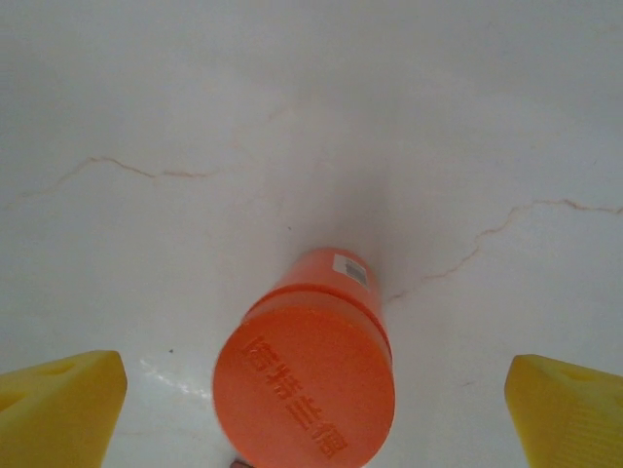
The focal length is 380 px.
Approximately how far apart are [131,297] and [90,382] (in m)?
0.15

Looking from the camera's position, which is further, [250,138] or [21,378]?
[250,138]

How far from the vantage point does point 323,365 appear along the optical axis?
0.10 metres

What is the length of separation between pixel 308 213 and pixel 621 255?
159mm

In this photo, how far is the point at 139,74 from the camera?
21.0cm

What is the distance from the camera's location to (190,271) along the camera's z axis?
21.8 cm

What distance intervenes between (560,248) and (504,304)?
40mm

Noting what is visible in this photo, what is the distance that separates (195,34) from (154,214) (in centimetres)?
10.0

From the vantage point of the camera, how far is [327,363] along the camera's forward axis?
100 millimetres

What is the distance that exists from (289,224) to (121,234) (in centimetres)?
9.9

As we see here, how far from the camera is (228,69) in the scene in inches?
8.03

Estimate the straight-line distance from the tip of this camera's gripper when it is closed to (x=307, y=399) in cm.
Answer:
1.3

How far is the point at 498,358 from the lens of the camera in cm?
20.2

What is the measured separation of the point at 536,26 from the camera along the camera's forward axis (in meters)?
0.18

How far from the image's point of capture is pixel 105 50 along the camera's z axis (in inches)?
8.31

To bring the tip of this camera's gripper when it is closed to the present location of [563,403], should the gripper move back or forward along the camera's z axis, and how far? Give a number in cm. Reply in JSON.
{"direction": "back", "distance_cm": 2.0}

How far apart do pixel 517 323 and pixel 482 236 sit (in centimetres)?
5.0

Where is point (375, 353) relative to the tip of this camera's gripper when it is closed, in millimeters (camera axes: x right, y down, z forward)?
(16, -3, 5)

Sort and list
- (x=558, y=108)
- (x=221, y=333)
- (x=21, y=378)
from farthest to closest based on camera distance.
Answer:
(x=221, y=333) → (x=558, y=108) → (x=21, y=378)

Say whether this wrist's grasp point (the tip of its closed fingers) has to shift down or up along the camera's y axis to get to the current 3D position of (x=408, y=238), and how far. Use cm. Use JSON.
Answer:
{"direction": "up", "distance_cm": 3.1}

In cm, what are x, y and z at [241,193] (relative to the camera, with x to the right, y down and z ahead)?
(-3.7, -2.2, 21.0)

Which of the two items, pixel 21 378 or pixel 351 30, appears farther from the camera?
pixel 351 30

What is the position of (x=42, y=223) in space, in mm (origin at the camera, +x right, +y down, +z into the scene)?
(-160, -6, 226)

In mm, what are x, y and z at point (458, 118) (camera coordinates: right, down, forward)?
(75, -58, 192)

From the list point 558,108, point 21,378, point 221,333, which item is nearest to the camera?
point 21,378

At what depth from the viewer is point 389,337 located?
0.21m

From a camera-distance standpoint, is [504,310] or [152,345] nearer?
[504,310]
